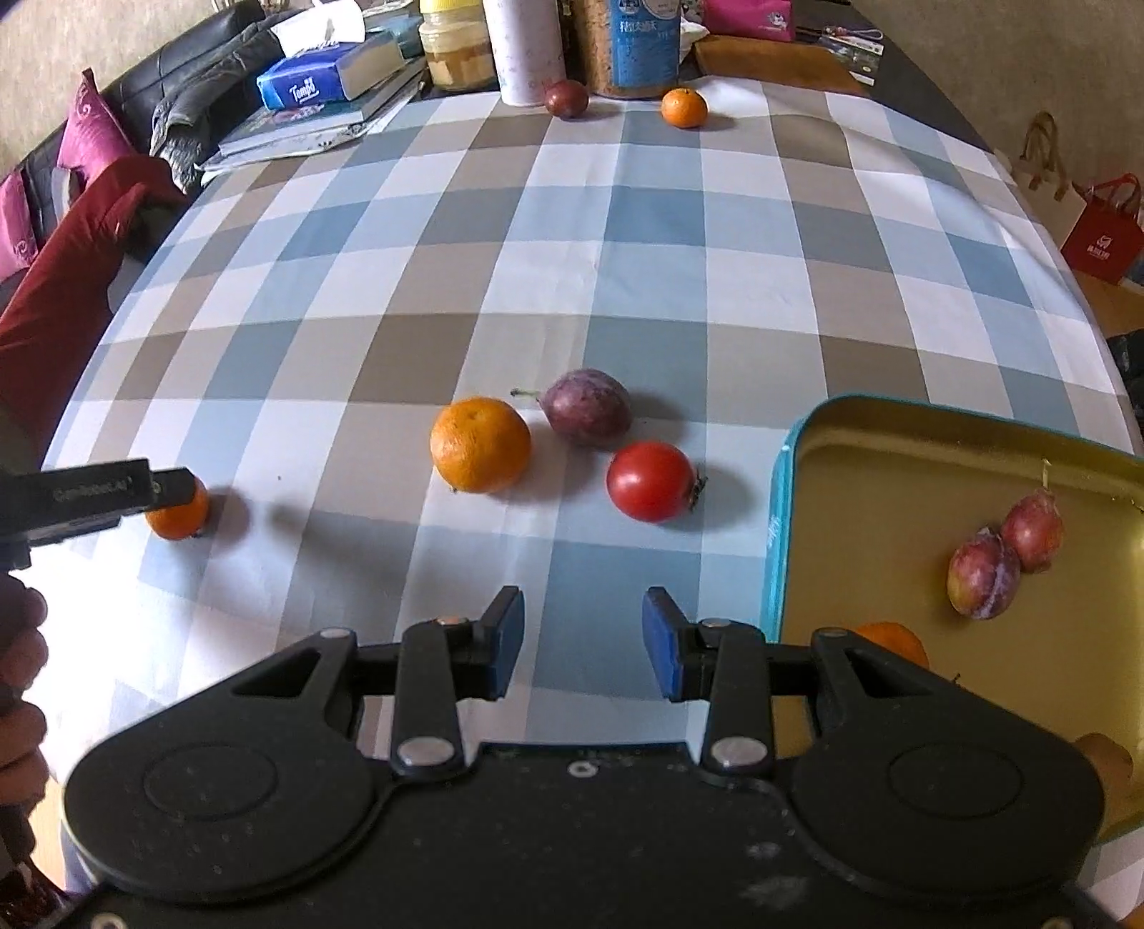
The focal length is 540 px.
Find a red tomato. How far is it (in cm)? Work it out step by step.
Location: (649, 481)
Endpoints: (624, 446), (677, 517)
Size in the image = √((677 - 624)² + (517 - 446)²) = 89 px
Physical size ≈ 3.6 cm
Depth = focal length · physical size / size in the image = 540 · 3.6 / 89 = 21.8 cm
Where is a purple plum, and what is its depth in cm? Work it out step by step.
Location: (587, 407)
Endpoints: (553, 429), (603, 372)
Size in the image = √((603 - 553)² + (429 - 372)²) = 76 px
Physical size ≈ 3.3 cm
Depth = focal length · physical size / size in the image = 540 · 3.3 / 76 = 23.4 cm
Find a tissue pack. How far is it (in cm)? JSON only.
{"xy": [322, 74], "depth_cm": 41.0}
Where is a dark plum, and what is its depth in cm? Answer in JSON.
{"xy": [565, 97], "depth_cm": 37.5}
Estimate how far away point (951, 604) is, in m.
0.201
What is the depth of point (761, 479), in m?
0.238
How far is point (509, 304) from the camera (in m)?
0.297
